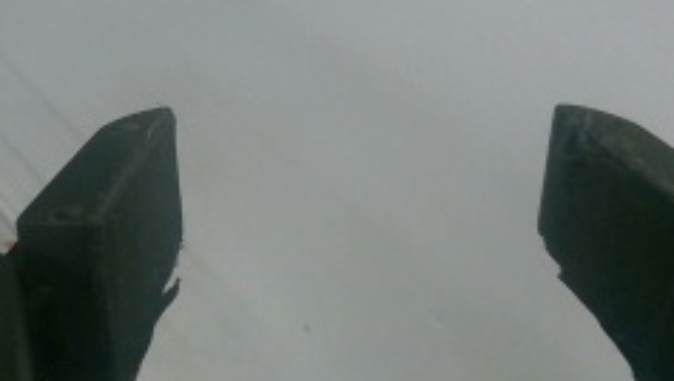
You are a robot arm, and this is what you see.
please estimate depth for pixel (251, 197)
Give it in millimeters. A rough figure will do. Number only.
245
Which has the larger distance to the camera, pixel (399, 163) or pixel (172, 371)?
pixel (399, 163)
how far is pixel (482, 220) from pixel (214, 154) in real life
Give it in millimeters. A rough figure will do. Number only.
111
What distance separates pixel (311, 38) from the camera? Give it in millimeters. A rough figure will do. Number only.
297
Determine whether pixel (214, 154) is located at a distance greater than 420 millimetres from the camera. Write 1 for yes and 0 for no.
0
